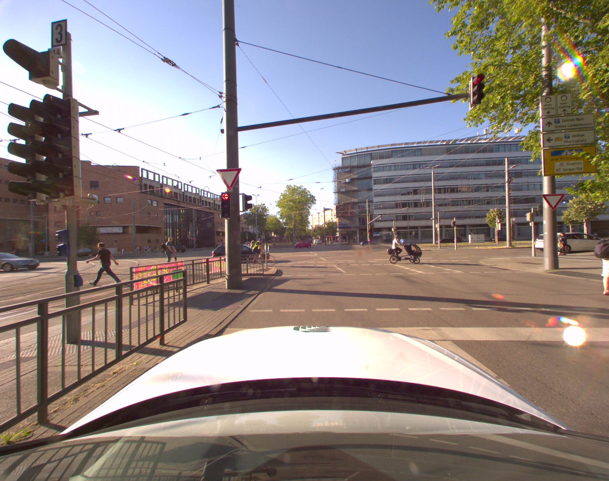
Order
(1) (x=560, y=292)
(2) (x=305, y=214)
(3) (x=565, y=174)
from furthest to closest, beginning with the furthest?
(2) (x=305, y=214) > (3) (x=565, y=174) > (1) (x=560, y=292)

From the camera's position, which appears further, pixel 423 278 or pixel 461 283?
pixel 423 278

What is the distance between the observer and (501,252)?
67.2 feet

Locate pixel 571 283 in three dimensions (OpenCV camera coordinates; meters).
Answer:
(8.63, 1.43, 7.49)

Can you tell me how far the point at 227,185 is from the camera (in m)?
7.48

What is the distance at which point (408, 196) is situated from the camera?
58.5 metres

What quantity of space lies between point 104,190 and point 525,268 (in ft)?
235

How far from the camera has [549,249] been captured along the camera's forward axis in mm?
16238

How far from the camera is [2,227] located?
54.1 metres

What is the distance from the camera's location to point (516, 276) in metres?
8.91

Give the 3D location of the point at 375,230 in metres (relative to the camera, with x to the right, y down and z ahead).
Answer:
(18.14, -2.41, 62.28)

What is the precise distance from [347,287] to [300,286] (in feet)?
5.30

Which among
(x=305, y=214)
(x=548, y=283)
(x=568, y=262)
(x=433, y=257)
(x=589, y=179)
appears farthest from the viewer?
(x=305, y=214)

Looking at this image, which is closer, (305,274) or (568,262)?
(305,274)

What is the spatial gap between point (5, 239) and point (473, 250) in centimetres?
8996

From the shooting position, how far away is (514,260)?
14.2 meters

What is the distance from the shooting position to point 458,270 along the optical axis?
1064 cm

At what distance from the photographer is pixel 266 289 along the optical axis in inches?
289

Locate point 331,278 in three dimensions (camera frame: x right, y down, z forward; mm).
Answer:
(907, 1548, 9069)

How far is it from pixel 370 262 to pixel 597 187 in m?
10.7

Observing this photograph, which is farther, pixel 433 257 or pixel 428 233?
pixel 428 233

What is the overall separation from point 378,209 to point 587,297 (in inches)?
2211

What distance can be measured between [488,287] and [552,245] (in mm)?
14947
